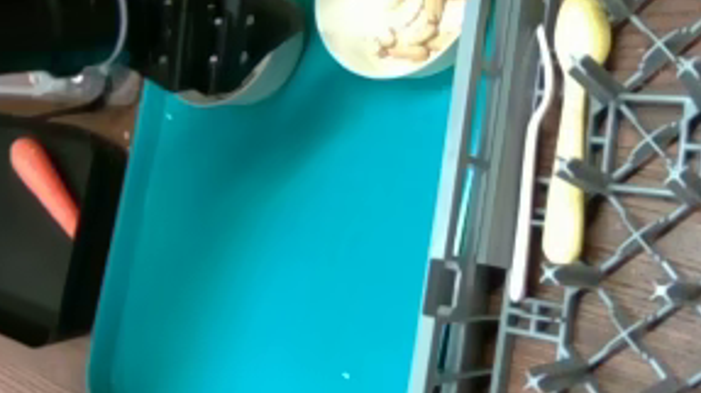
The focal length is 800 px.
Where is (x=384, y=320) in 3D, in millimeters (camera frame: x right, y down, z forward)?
(23, 81, 520)

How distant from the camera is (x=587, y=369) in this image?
43.8cm

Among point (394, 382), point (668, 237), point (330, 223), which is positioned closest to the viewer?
point (668, 237)

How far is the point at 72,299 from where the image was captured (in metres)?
0.646

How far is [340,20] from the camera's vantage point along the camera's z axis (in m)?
0.541

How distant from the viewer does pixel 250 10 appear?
0.441 metres

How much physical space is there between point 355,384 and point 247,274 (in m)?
0.119

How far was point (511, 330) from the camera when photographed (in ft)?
1.491

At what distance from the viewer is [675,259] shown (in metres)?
0.427

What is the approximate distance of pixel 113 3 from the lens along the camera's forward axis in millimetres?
397

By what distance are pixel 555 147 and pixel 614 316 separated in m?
0.099

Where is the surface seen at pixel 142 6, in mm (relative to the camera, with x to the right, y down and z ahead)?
(-108, -99, 410)

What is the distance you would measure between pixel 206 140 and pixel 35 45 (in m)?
0.254

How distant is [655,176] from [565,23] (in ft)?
0.325

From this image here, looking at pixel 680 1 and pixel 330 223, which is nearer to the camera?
pixel 680 1

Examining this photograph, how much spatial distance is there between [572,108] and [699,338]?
5.45 inches

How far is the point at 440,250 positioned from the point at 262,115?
0.814ft

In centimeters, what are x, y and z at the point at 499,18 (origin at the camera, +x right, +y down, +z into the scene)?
(8.1, -9.7, 42.9)

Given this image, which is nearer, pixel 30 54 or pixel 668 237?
pixel 30 54

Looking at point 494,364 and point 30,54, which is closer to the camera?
point 30,54

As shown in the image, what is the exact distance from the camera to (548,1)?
46.0 cm

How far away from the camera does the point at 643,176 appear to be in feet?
1.439

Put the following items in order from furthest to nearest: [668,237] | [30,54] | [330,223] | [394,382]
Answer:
[330,223], [394,382], [668,237], [30,54]
